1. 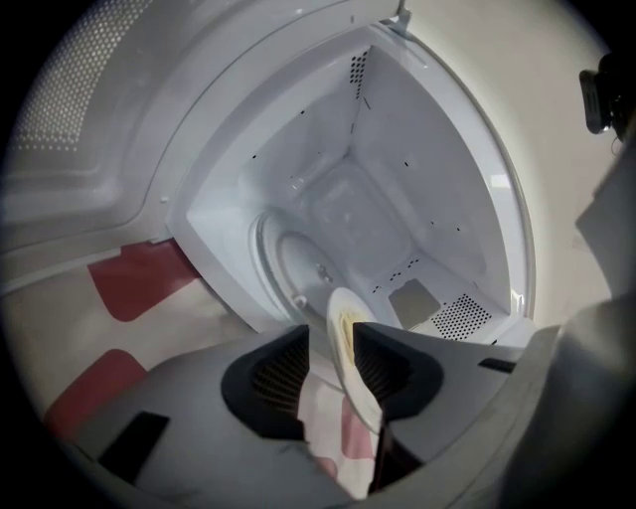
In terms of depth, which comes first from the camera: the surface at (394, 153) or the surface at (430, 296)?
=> surface at (394, 153)
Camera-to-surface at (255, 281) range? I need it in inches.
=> 4.5
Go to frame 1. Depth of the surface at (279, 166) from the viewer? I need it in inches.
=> 7.3
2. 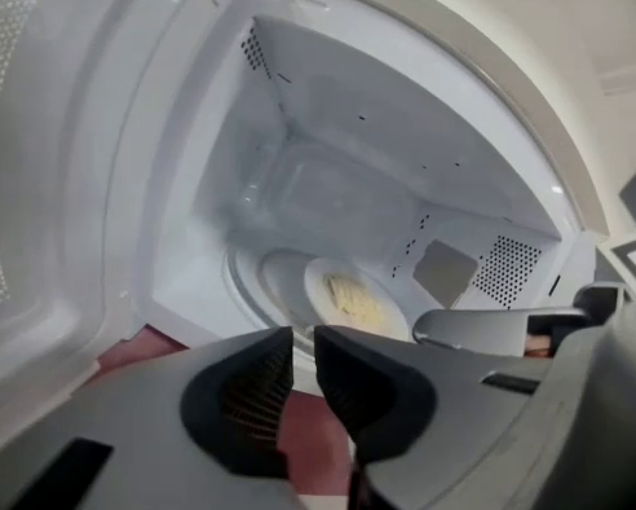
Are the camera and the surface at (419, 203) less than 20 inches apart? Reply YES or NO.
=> YES
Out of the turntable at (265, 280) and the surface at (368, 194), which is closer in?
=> turntable at (265, 280)
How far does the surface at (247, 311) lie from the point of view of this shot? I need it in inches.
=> 5.6
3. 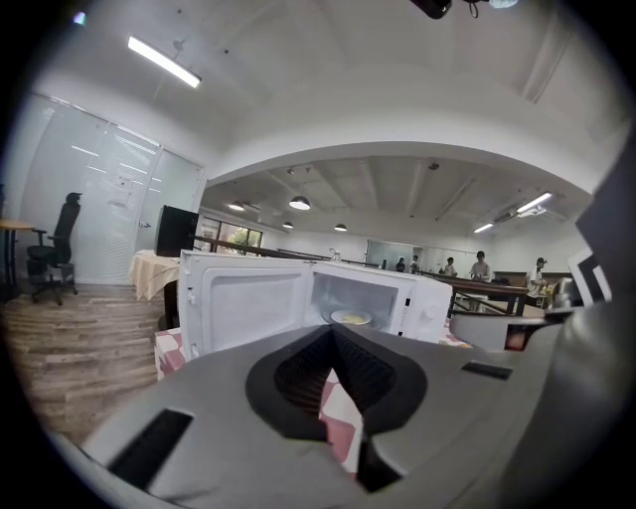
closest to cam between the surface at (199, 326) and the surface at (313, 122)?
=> surface at (199, 326)
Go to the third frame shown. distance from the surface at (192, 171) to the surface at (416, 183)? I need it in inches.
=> 186.0
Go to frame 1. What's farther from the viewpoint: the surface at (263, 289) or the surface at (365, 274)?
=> surface at (365, 274)
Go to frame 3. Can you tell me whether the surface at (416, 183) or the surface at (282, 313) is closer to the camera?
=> surface at (282, 313)
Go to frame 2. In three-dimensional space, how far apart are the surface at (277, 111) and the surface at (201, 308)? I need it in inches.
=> 8.3
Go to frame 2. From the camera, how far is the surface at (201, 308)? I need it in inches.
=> 4.7
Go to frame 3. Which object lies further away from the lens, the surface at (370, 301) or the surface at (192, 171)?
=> surface at (192, 171)
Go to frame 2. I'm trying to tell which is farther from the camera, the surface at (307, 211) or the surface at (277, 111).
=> surface at (307, 211)
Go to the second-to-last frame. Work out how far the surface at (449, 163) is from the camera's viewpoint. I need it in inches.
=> 7.0
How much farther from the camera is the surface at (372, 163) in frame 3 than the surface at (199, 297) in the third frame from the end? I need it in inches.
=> 106.3
